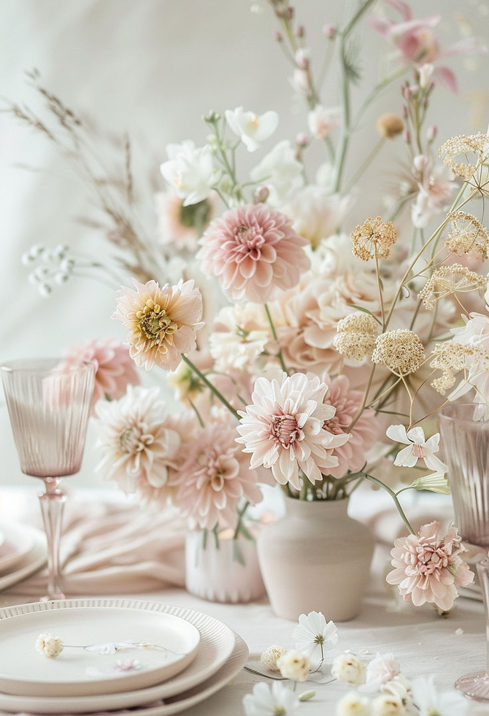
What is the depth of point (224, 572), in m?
0.901
